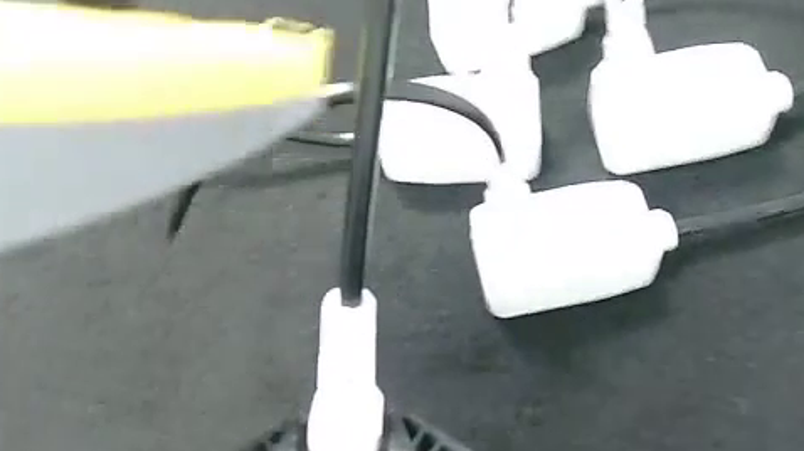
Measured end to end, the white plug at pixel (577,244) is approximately 56 mm.
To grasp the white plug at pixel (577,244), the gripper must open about 33 mm.
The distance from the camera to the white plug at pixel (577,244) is 211 mm.
